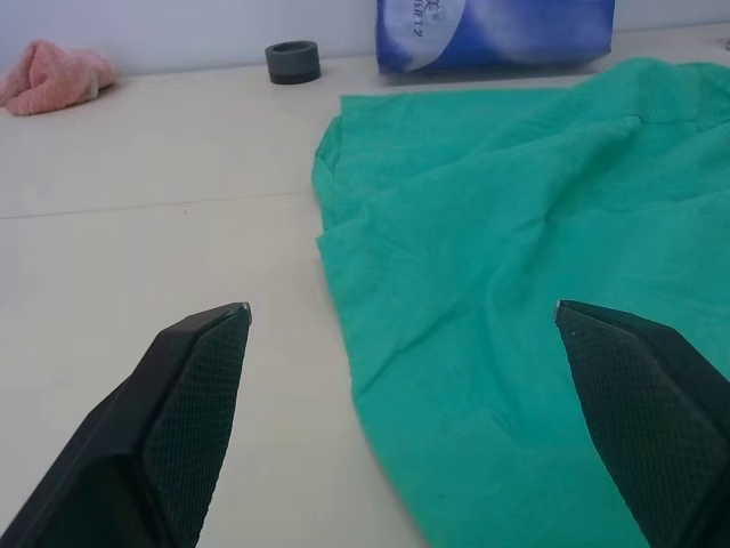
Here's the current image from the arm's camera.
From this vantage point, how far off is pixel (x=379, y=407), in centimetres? The camera is 16.2 centimetres from pixel (x=379, y=407).
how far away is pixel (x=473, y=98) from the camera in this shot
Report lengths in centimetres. Approximately 39.3 centimetres.
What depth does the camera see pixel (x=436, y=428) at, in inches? Looks like 6.0 inches.
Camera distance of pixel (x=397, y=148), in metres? Close to 0.326 metres.
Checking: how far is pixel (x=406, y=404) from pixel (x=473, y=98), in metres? Somewhere around 0.319 metres.
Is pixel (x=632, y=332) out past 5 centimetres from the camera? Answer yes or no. Yes.
